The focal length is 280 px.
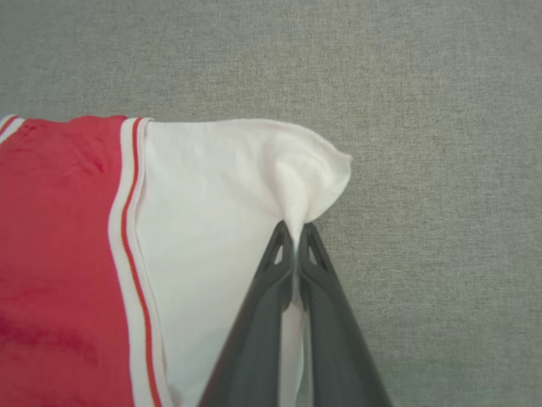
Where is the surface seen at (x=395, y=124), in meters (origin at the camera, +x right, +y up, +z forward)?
(0.071, 0.045, 0.153)

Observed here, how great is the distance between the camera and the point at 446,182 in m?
0.146

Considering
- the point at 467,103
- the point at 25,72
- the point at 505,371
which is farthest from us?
the point at 25,72

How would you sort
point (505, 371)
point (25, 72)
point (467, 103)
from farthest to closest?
point (25, 72) → point (467, 103) → point (505, 371)

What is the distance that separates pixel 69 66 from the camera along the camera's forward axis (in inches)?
7.06

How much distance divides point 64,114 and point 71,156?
1.22 inches

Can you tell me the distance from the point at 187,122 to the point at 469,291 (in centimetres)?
17.7

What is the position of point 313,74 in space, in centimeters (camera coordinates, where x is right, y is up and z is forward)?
(2.5, 7.7, 16.3)

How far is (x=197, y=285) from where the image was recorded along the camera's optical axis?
0.460 feet

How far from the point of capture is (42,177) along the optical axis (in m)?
0.163

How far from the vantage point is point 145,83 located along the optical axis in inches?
6.73

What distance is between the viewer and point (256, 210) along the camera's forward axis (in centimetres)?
13.7

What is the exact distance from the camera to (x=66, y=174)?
16.2 centimetres

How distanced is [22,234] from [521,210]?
278 millimetres

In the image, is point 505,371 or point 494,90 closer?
point 505,371

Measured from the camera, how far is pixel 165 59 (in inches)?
6.83

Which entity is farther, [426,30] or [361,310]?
[426,30]

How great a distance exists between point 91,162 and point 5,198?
0.057 m

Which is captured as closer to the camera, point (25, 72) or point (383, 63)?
point (383, 63)

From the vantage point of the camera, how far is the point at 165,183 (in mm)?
152

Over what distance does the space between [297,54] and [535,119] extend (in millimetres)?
145

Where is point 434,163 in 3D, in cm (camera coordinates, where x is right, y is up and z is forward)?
(9.1, 2.2, 14.8)

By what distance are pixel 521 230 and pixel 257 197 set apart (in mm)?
143
